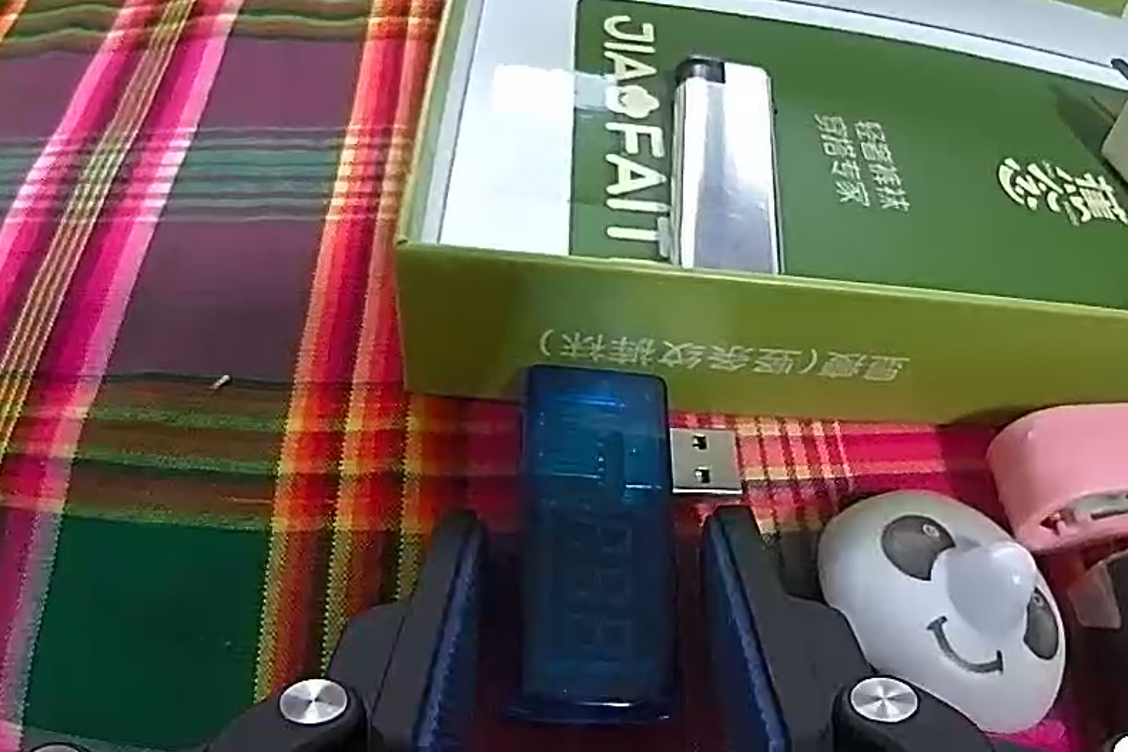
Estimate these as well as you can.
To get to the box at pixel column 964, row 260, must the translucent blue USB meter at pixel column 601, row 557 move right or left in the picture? right
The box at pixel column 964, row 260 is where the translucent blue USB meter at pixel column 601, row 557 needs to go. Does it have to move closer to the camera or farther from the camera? farther
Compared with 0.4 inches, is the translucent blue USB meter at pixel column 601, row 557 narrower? No.
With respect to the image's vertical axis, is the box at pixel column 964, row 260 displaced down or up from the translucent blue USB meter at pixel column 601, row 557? up
